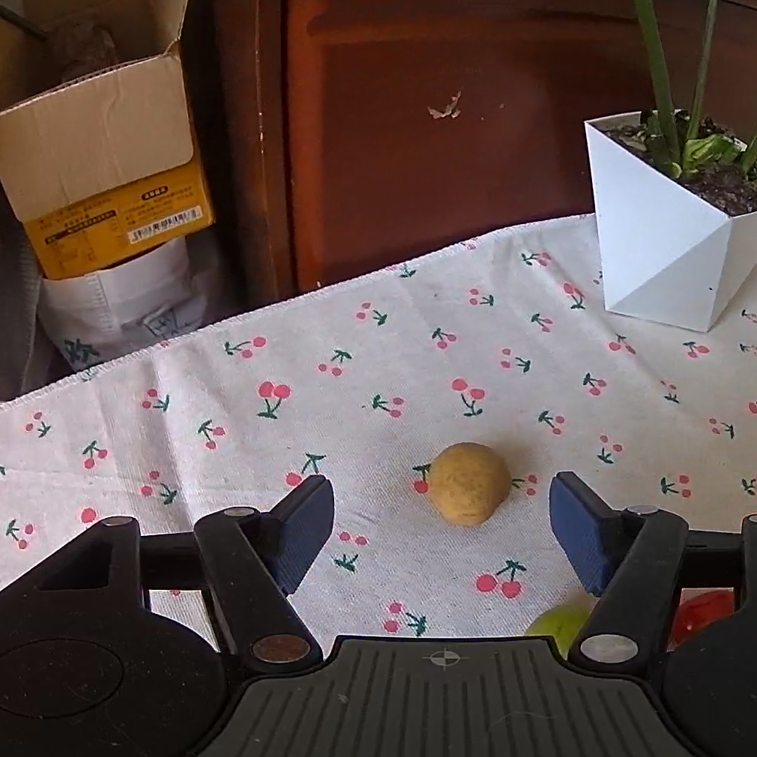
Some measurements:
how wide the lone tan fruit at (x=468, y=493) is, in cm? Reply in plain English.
To grasp the lone tan fruit at (x=468, y=493), the gripper must open about 2.8 centimetres.
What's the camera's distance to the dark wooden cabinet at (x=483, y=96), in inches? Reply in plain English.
The camera sees the dark wooden cabinet at (x=483, y=96) at a depth of 8.7 inches.
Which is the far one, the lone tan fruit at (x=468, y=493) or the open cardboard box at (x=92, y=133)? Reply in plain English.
Of the lone tan fruit at (x=468, y=493) and the open cardboard box at (x=92, y=133), the one sitting further away is the open cardboard box.
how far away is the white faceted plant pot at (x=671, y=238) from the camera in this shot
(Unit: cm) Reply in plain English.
In camera coordinates, the white faceted plant pot at (x=671, y=238) has a depth of 22.2 centimetres.
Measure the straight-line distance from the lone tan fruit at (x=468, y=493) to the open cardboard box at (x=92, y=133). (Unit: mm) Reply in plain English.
distance from the lone tan fruit at (x=468, y=493) to the open cardboard box at (x=92, y=133) is roughly 276 millimetres
